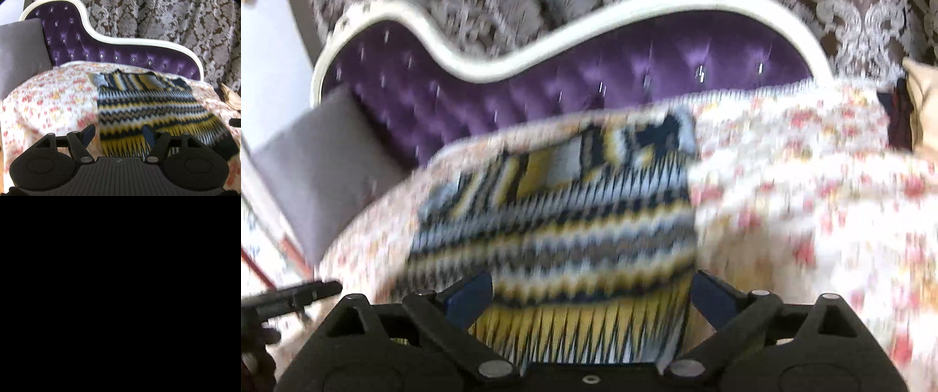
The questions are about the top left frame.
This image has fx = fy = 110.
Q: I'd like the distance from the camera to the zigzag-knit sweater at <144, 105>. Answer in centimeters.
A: 30.6 centimeters.
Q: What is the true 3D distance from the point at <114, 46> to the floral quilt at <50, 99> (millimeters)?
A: approx 456 millimeters
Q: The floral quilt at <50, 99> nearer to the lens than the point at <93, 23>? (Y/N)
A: Y.
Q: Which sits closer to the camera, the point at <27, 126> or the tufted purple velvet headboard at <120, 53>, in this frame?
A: The point at <27, 126> is nearer the lens.
